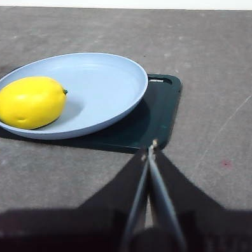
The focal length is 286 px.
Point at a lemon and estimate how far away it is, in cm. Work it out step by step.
Location: (30, 102)
Edge pixels: (29, 77), (29, 128)
Span in the image = 128 − 77 = 51 px
Actual span ≈ 5.7 cm
Distance = focal length × actual span ÷ span in the image = 286 × 5.7 ÷ 51 = 32.0 cm
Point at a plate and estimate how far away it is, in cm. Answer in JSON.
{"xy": [109, 83], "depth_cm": 40.0}
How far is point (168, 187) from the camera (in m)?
0.091
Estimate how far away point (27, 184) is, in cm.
27.3
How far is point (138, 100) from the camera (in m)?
0.326
